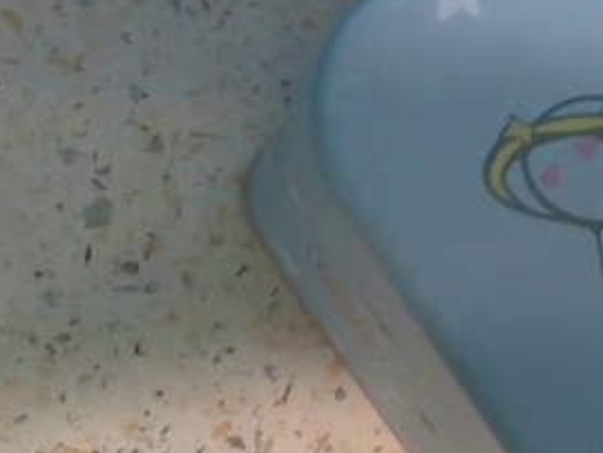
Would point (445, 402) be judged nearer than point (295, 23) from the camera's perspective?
Yes

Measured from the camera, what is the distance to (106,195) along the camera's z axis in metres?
0.145

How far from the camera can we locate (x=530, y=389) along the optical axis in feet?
0.250

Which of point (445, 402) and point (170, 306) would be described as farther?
point (170, 306)

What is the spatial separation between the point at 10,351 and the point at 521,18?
9.7 cm

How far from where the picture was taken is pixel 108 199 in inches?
5.71

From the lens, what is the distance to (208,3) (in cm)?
15.1

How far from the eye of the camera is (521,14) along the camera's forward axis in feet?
0.259

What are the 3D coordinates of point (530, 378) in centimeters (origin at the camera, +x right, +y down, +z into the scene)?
(2.1, 1.4, 7.6)

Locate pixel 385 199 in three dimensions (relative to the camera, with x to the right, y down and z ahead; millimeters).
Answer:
(7, -2, 75)

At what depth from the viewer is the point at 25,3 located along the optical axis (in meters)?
0.145

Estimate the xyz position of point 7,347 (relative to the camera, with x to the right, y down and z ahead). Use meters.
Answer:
(-0.045, 0.019, 0.141)

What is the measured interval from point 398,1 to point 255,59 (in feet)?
0.249

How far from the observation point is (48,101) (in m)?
0.145

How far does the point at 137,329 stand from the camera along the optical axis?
0.144 metres

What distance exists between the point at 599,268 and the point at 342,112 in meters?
0.028

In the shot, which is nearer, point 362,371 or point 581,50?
point 581,50

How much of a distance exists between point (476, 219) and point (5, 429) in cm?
9.3

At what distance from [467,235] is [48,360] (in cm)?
8.7

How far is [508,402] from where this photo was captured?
0.249 ft
